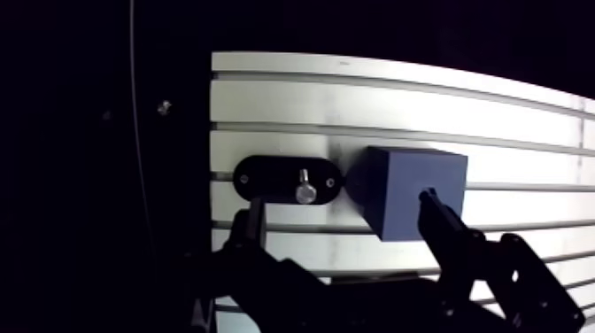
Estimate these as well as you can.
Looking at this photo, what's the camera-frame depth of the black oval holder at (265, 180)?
32.0 centimetres
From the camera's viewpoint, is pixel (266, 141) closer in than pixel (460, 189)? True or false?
false
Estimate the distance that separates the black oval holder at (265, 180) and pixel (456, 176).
17.4 centimetres
